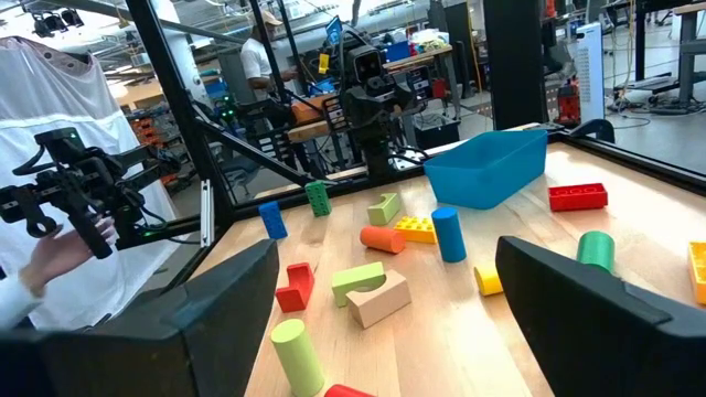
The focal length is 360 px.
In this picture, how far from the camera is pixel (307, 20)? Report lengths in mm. 3863 mm
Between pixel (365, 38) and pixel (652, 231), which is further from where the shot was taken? pixel (365, 38)
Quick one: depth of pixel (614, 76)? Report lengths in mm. 3734 mm
